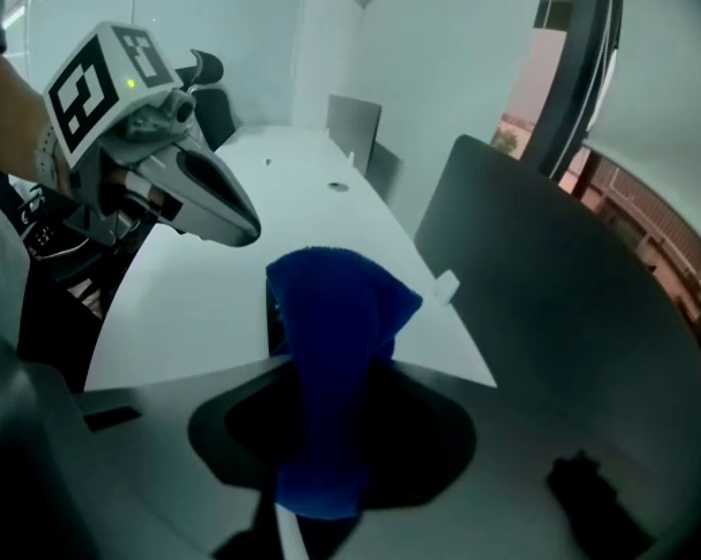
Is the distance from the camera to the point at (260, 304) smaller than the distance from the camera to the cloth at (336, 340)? no
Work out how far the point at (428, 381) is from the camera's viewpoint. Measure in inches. Somewhere near 2.8 in.
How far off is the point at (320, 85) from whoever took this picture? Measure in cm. I'd estimate 100.8 cm.
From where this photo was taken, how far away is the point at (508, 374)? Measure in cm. 23.9 cm.
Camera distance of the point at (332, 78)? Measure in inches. Maybe 38.7 in.
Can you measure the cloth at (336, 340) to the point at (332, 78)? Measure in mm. 1636 mm or so.
